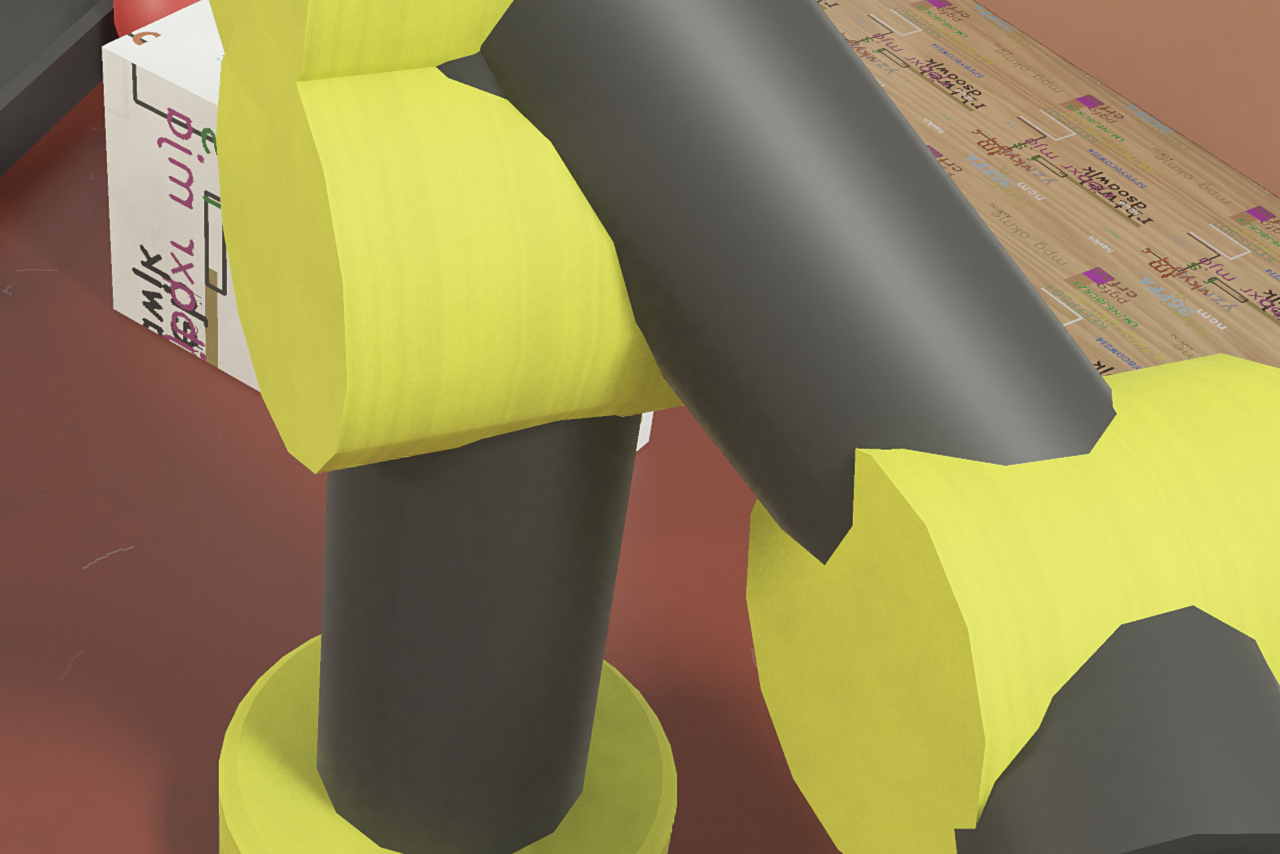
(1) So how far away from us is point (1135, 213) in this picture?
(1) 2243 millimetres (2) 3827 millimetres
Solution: (1)
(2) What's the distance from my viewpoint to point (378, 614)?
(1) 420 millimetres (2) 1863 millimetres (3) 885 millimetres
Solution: (1)
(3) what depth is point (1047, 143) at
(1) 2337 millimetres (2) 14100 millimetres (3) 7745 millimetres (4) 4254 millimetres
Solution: (1)
